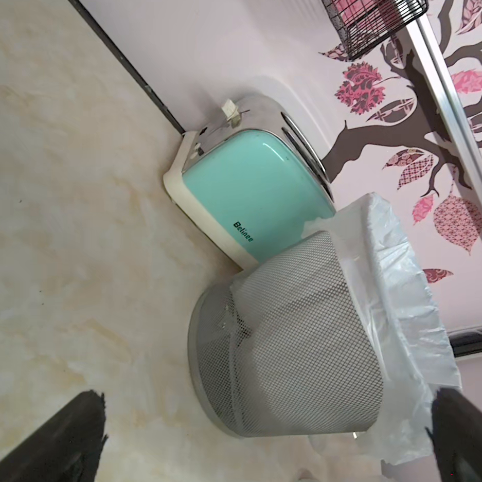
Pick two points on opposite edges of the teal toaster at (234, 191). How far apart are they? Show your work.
Real size ≈ 21.6 cm
Edge pixels: (193, 221), (306, 141)
Size in the image = √((306 − 193)² + (221 − 141)²) = 138 px
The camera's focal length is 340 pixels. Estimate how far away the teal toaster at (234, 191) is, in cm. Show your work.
Depth = focal length × real size ÷ size in the image = 340 × 21.6 ÷ 138 = 53.2 cm
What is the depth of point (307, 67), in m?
0.573
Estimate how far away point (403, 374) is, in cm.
29.7
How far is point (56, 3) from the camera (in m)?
0.478
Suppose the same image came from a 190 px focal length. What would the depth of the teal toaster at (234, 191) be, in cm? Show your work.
Depth = focal length × real size ÷ size in the image = 190 × 21.6 ÷ 138 = 29.7 cm
